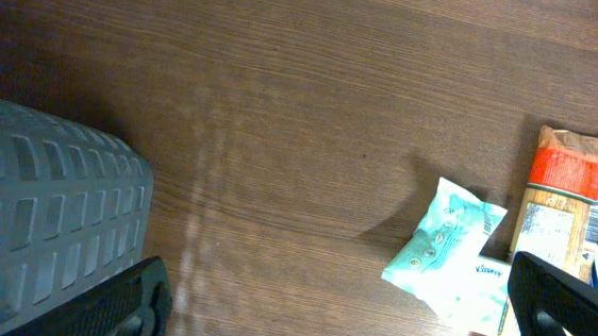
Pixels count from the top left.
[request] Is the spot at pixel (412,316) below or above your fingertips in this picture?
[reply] The spot at pixel (412,316) appears below the fingertips in the picture.
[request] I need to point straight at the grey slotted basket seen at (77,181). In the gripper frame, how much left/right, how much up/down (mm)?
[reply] Go 173 mm to the left and 44 mm down.
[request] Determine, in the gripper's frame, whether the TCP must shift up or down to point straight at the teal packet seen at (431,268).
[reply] To aim directly at the teal packet seen at (431,268), the end effector must shift, in its own frame, down.
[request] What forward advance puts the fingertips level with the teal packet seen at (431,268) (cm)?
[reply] Roughly 18.1 cm.
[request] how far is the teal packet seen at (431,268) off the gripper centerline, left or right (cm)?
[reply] 8.8 cm to the right or so.
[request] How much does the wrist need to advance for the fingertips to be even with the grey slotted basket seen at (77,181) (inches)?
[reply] The grey slotted basket seen at (77,181): 4.8 in.
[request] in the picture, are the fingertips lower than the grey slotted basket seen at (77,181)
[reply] Yes.
